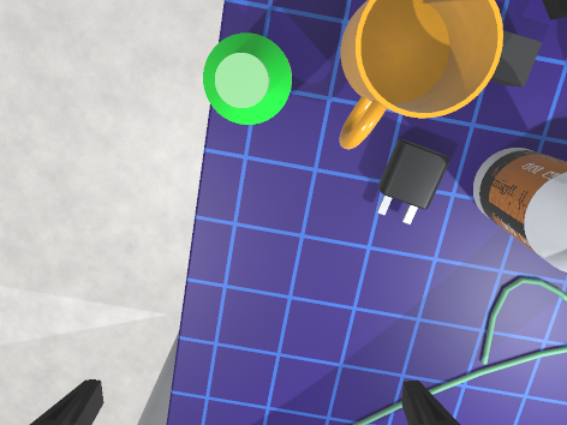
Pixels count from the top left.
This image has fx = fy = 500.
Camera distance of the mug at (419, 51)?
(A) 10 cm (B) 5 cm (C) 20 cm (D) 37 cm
D
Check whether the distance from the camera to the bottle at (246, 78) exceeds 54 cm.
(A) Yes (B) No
B
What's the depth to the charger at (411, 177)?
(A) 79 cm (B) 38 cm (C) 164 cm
B
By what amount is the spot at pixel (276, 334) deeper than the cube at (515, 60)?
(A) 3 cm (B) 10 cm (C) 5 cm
B
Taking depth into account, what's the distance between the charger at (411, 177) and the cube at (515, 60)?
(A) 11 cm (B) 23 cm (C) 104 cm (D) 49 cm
A
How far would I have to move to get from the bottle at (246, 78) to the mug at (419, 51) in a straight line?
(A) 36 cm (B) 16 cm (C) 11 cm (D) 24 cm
B
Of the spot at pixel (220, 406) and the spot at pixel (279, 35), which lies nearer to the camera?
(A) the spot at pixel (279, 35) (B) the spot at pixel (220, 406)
A
